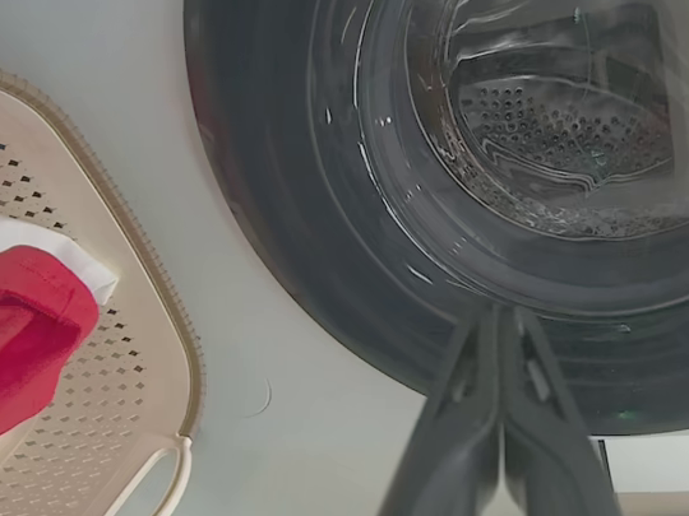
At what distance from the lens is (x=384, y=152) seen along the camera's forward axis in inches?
16.79

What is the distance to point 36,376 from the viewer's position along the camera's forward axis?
1.420 ft

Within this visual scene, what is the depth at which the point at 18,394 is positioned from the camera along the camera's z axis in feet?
1.415

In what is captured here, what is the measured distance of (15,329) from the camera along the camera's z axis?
408mm

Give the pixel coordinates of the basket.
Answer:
[132,277]

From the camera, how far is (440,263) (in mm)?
458

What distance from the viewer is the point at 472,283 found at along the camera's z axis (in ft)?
1.498

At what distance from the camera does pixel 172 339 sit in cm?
48.4

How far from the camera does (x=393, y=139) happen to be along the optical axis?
425mm
